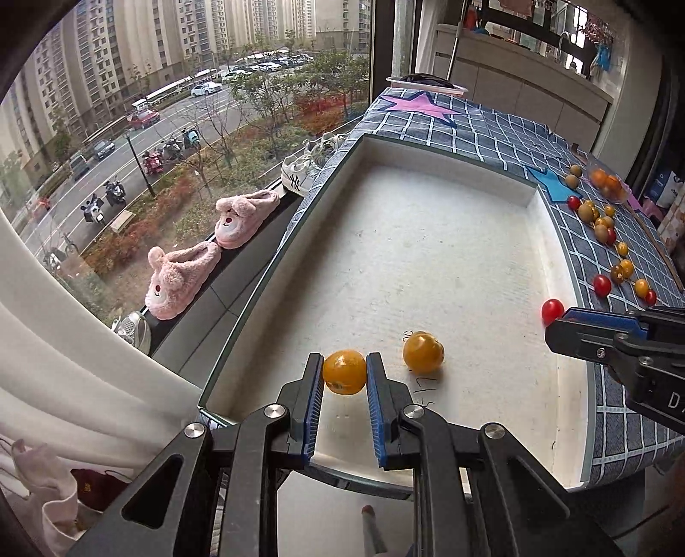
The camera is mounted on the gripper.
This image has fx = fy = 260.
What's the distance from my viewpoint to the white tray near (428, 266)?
about 18.6 centimeters

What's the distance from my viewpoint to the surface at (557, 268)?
about 17.0 centimeters

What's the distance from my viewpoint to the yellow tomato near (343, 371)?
about 10.9 centimeters

